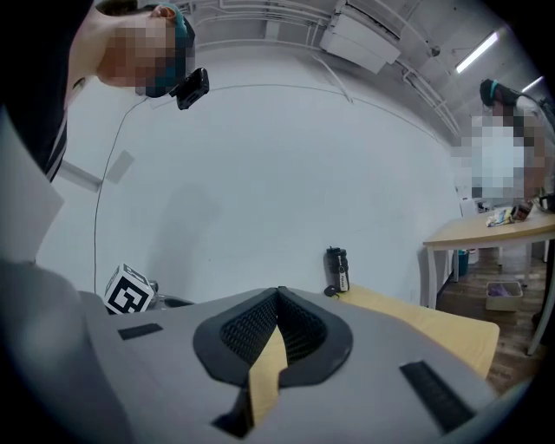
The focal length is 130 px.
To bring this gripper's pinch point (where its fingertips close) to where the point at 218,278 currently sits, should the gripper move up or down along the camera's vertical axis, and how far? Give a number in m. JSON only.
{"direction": "down", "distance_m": 0.179}

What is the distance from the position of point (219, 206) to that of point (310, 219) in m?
0.410

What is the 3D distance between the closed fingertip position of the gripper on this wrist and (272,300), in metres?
0.015

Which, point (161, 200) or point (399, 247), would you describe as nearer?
point (161, 200)

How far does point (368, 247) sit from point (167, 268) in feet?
3.215

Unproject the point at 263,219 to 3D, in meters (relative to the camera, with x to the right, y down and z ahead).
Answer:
(-0.067, -0.012, 0.558)

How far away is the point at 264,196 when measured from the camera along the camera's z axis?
57.5 cm

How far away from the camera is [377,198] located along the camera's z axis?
678 millimetres

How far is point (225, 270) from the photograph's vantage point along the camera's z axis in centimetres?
50.0

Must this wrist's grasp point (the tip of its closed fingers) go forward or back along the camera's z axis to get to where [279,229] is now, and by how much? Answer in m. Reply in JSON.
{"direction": "forward", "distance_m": 0.455}

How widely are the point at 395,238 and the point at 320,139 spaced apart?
0.769 metres

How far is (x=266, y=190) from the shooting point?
58.1cm

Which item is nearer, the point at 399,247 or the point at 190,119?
the point at 190,119

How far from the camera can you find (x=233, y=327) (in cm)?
5.7

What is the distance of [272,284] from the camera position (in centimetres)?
51.9

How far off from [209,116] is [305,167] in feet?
2.144

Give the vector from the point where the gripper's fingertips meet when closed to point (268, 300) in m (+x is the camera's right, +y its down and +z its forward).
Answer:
(-0.001, 0.006, -0.016)

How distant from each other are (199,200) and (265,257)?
0.388m

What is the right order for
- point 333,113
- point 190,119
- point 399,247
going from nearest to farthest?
point 190,119 → point 399,247 → point 333,113

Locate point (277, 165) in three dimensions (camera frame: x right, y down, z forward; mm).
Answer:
(-9, -281, 609)

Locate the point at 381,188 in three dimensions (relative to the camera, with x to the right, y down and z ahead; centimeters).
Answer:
(65.0, -21.7, 69.6)

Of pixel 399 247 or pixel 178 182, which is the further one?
pixel 399 247

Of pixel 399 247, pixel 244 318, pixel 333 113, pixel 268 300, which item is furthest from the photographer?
pixel 333 113

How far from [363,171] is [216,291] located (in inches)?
39.81

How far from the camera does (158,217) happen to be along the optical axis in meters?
0.483

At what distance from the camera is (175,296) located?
442 millimetres

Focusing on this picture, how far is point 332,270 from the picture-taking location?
1.695 feet
